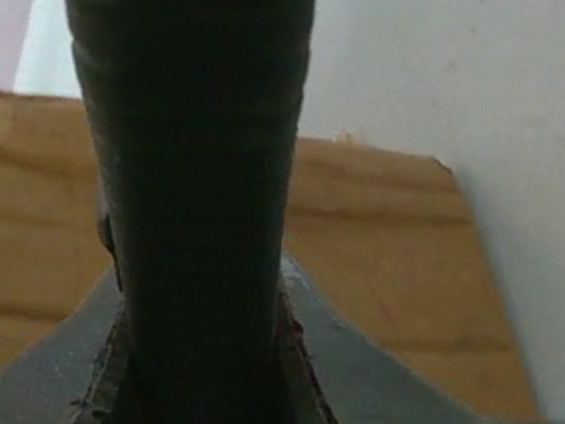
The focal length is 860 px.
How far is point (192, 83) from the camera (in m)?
0.07
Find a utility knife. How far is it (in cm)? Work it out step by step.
Position in the image: (194, 81)
Edge pixels: (86, 105), (298, 113)
Size in the image = √((298 - 86)² + (113 - 105)²) = 212 px
Physical size ≈ 1.8 cm
Distance = focal length × physical size / size in the image = 860 × 1.8 / 212 = 7.3 cm
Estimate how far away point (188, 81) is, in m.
0.07
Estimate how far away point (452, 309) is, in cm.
27.4
